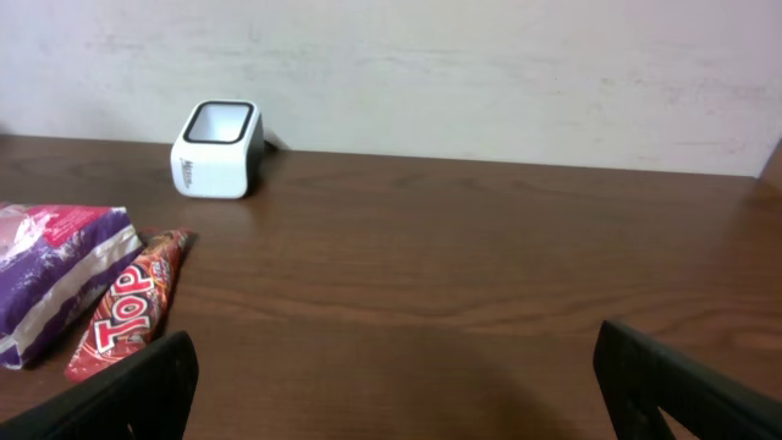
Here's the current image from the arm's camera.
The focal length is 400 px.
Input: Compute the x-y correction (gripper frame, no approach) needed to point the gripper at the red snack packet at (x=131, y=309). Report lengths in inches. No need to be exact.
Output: It's 8 inches to the left and 4 inches down in the gripper's frame.
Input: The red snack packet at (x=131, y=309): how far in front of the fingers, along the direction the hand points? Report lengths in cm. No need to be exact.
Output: 17 centimeters or so.
